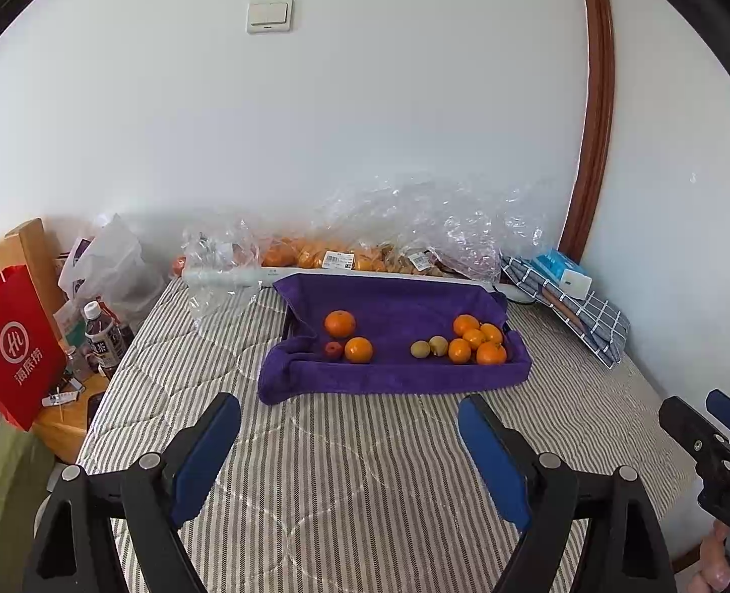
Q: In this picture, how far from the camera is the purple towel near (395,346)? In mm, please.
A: I'd say 418 mm.
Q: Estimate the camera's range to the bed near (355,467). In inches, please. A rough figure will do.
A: I'd say 10 in.
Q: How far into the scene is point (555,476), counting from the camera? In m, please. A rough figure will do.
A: Point (555,476) sits about 0.06 m away.
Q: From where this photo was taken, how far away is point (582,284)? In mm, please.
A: Point (582,284) sits about 543 mm away.
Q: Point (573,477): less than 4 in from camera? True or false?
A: True.
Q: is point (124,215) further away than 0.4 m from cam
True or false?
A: True.
